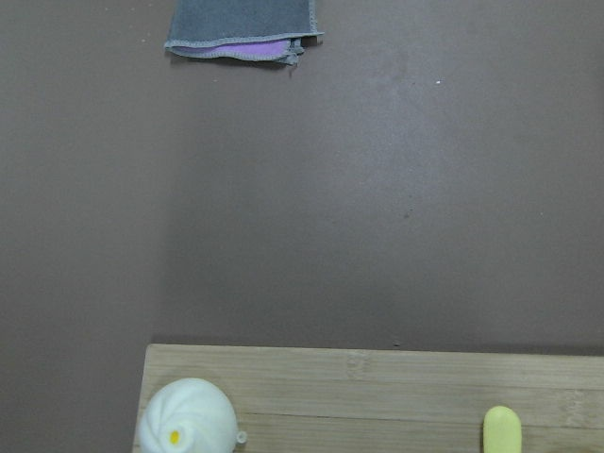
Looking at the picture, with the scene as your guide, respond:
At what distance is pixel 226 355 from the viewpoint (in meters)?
0.295

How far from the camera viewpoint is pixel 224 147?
1.191ft

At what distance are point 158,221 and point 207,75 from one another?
0.456 ft

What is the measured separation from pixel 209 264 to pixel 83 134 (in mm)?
166

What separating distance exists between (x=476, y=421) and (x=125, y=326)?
249mm

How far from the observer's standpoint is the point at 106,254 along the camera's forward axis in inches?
13.44

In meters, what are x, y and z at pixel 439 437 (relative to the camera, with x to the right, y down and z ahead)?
(0.084, 0.131, 0.269)

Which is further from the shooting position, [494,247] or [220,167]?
[220,167]

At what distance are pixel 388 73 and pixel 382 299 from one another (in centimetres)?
19.4

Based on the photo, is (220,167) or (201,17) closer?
(220,167)

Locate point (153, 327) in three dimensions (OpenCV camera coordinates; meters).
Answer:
(-0.110, 0.076, 0.321)

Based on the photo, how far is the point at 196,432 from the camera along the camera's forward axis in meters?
0.246

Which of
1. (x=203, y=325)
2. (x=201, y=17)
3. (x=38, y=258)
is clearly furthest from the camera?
(x=201, y=17)

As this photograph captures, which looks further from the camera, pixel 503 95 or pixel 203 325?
pixel 503 95

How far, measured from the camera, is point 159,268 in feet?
1.098

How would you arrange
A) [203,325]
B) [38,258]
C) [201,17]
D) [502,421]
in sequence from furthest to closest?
[201,17]
[38,258]
[203,325]
[502,421]

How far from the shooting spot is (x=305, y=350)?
11.52 inches

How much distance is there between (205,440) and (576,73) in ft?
1.288

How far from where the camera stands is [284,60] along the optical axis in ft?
1.254

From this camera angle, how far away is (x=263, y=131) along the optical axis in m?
0.365

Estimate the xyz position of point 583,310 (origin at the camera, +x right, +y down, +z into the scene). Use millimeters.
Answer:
(196, 59, 303)

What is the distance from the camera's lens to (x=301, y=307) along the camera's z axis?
0.318 metres

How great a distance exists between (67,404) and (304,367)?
17.2 centimetres
